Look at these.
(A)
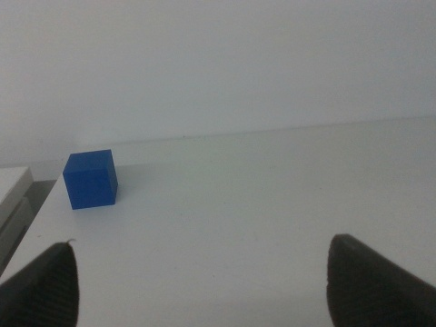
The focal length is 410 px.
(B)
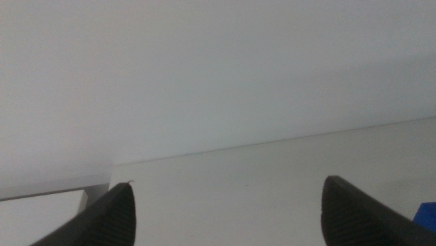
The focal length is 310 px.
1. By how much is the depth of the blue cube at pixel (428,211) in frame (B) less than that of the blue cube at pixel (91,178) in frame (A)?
8.6 centimetres
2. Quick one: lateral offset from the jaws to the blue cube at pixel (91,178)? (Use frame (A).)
Left: 11.4 centimetres
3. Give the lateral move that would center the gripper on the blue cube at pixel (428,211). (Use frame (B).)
Right: 25.7 centimetres
